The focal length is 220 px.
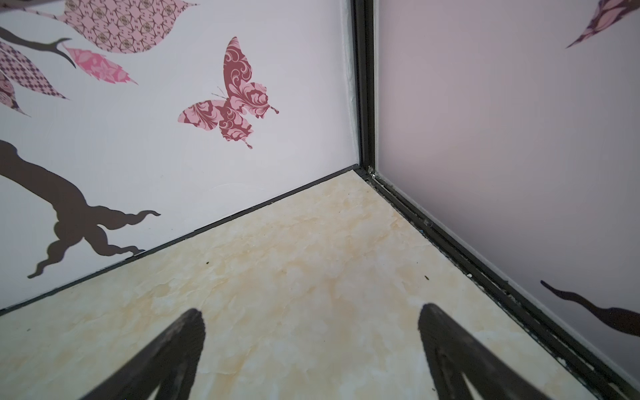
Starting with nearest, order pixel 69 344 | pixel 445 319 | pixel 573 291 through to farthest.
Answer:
pixel 445 319 < pixel 573 291 < pixel 69 344

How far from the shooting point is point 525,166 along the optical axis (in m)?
0.26

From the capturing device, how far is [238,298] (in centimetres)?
34.0

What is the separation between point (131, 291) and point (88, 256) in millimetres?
160

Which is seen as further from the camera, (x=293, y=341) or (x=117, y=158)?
(x=117, y=158)

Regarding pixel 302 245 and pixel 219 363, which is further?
pixel 302 245

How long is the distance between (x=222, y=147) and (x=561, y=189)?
1.674 ft

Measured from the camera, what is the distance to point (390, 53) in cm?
39.8

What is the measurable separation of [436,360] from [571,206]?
275mm

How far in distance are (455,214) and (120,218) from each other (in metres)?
0.64

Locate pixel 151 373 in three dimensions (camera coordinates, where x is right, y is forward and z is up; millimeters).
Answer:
(-47, 65, -50)

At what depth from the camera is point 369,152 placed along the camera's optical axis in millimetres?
552

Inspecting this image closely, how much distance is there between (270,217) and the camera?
466mm

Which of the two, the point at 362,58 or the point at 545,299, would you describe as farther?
the point at 362,58

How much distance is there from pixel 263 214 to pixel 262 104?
0.700 ft

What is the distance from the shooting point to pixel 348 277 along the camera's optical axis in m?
0.33

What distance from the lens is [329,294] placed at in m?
0.32

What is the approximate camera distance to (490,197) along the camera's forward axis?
0.32 m

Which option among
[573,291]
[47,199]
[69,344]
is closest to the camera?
[573,291]

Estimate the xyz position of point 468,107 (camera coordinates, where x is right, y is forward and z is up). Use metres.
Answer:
(0.213, 0.302, 0.104)

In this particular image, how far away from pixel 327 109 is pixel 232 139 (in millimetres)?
216

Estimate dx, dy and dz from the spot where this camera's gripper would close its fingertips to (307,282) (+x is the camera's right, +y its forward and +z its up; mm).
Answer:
(-4, 243, -80)

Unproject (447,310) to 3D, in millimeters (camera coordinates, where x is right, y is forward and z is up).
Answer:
(167, 272, -137)

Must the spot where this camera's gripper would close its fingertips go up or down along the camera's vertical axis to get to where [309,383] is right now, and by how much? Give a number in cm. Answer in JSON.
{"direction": "down", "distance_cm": 14.9}

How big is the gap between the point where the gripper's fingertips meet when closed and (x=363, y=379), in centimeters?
21.0

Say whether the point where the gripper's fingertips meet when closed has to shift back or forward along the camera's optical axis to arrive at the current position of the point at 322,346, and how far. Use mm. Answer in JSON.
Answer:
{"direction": "forward", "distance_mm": 175}

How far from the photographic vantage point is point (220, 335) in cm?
30.3
